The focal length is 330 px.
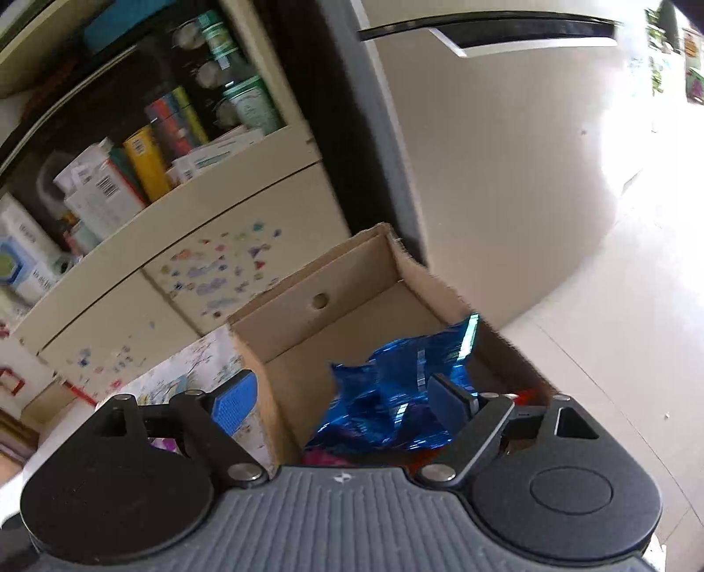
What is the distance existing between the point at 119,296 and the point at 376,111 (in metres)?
0.408

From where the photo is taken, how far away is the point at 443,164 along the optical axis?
332 mm

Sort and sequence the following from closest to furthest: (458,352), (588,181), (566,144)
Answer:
1. (458,352)
2. (566,144)
3. (588,181)

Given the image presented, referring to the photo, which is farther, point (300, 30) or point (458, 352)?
point (300, 30)

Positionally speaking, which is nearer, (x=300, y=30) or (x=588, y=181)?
(x=300, y=30)

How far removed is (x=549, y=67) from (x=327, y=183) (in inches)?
13.92

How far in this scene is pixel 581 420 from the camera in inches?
2.59

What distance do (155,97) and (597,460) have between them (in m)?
0.501

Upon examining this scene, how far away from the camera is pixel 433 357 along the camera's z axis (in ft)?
0.664

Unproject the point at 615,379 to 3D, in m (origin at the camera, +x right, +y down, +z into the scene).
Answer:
(0.526, 0.152, 0.456)

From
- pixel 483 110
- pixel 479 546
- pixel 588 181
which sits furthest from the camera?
pixel 588 181

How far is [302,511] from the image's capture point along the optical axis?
46 mm

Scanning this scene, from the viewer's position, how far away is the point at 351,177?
0.510m

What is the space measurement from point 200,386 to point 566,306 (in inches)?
28.11

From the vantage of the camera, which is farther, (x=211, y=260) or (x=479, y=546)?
(x=211, y=260)

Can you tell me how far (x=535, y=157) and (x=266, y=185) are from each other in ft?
1.197

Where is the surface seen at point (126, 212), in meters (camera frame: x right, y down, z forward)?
(-0.264, -0.107, 0.324)

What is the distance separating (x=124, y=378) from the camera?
1.458 ft

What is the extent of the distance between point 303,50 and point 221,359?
453 millimetres

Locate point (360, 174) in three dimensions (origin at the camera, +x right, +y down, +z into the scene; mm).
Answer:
(27, -200, 494)

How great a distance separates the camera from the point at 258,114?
0.348 meters

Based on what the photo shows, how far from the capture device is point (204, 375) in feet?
1.326

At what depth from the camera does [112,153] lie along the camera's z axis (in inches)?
11.41
